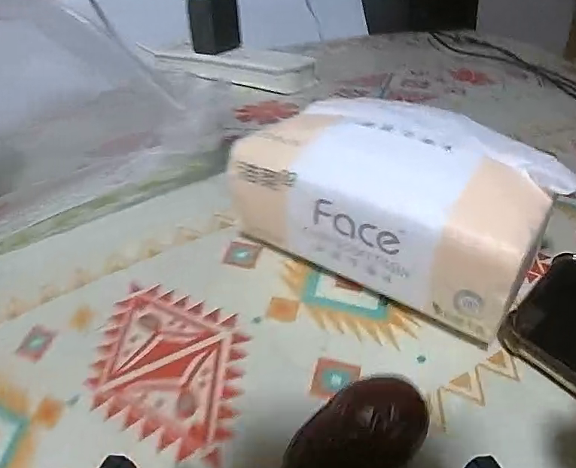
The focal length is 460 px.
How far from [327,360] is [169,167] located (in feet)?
0.515

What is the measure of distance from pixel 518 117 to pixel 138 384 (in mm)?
386

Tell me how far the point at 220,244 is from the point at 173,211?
4.8 cm

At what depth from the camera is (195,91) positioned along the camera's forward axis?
276 mm

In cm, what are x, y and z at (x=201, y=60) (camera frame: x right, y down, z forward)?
(-9.0, -18.6, 45.9)

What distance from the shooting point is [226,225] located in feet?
0.845

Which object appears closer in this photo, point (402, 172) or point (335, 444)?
point (335, 444)

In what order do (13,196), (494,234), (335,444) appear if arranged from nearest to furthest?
(335,444), (494,234), (13,196)

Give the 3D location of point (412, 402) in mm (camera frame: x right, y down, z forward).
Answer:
(39, 52, 133)

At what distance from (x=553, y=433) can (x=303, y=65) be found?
1.201 ft

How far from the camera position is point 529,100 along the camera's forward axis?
16.75 inches

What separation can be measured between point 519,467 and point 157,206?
0.785ft

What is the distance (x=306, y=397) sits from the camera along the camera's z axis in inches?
6.54

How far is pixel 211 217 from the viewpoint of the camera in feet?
0.866

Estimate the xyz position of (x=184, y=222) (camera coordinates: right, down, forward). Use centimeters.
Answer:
(-5.9, -0.8, 26.2)

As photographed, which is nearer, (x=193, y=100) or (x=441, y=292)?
(x=441, y=292)

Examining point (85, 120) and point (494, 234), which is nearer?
point (494, 234)

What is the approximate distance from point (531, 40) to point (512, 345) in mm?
2269

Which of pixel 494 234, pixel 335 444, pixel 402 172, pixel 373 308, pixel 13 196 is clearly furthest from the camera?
pixel 13 196

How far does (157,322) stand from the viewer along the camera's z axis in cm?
20.2

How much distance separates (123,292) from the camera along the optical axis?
219 millimetres

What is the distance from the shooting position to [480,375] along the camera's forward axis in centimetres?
16.9

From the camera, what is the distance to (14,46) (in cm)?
25.8
